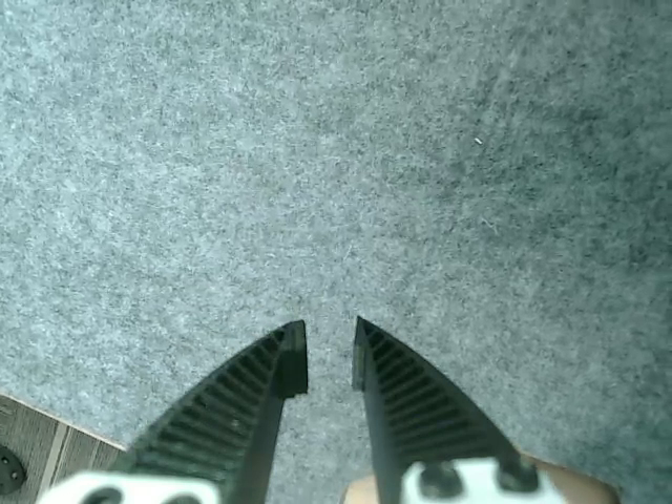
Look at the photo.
Input: Quick one: depth of the spot at pixel (343, 291)?
Output: 229mm
Input: Which one is less deep in the scene, the spot at pixel (546, 16) or the spot at pixel (68, 268)?
Output: The spot at pixel (546, 16)
Input: does the spot at pixel (345, 449) sit closer to the lens than the spot at pixel (644, 211) does
Output: No
Input: Compute the depth of the spot at pixel (357, 464) in camera coordinates.
Output: 245mm
Input: Give the depth of the spot at pixel (318, 84) relative to the camera.
Output: 213mm
Input: How far is the spot at pixel (357, 464) located from the spot at pixel (68, 268)?
Output: 181mm
Input: Estimate the distance that separates the spot at pixel (345, 449) and the spot at pixel (318, 84).
Output: 180mm
Input: How far is the spot at pixel (546, 16) away from the spot at pixel (644, 211)?
Output: 92mm
